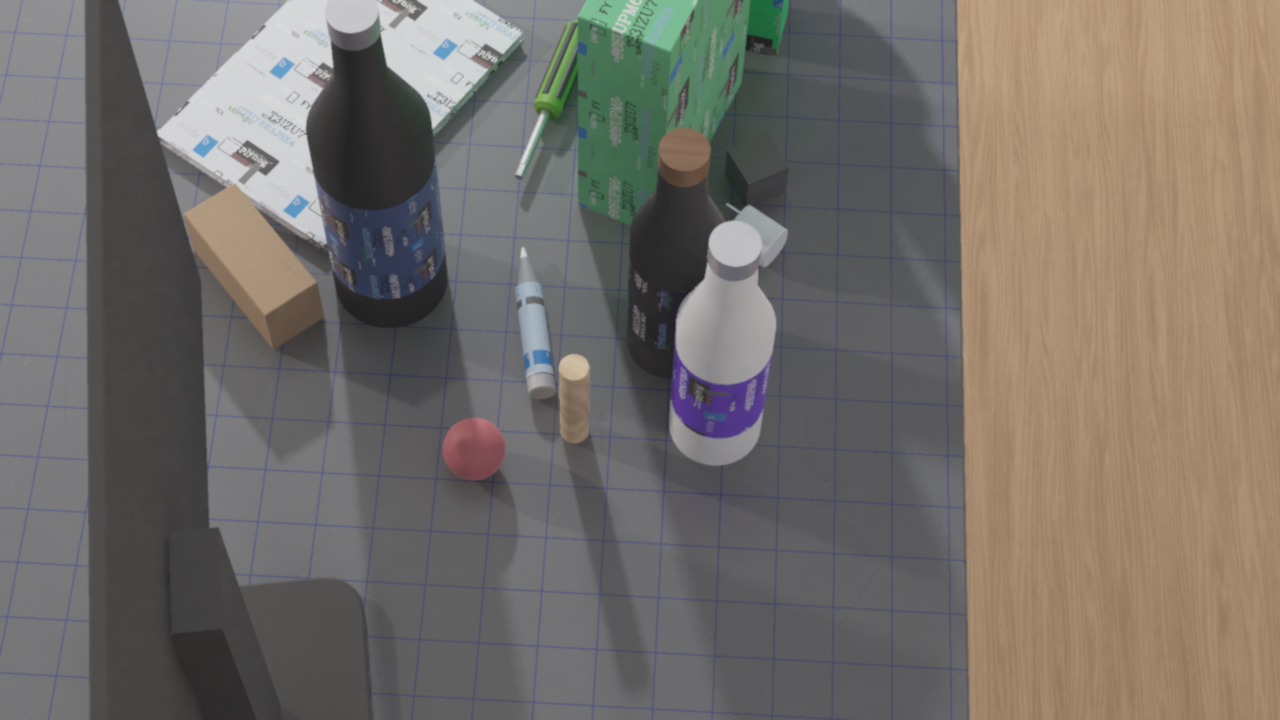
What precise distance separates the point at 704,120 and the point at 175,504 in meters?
0.514

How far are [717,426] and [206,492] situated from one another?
0.319 metres

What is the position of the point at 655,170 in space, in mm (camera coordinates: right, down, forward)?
(10, -124, 1504)

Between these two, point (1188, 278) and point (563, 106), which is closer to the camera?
point (563, 106)

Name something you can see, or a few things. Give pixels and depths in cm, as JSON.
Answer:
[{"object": "box", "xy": [649, 88], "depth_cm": 142.6}]

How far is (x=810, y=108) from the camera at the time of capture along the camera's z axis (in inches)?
64.06

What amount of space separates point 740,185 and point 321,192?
12.18 inches

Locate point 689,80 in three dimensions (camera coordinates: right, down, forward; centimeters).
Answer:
(3.1, -17.8, 146.5)

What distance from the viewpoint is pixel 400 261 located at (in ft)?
4.804

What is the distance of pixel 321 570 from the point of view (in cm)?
145.5

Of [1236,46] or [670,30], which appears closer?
[670,30]

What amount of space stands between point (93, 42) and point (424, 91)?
529mm

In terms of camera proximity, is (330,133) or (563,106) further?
(563,106)

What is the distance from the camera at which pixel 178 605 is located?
1144 millimetres

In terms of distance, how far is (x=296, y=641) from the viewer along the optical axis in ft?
4.665

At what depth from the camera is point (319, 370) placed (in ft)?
4.992

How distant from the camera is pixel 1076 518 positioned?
228.0 centimetres

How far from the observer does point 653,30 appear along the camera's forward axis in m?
1.390
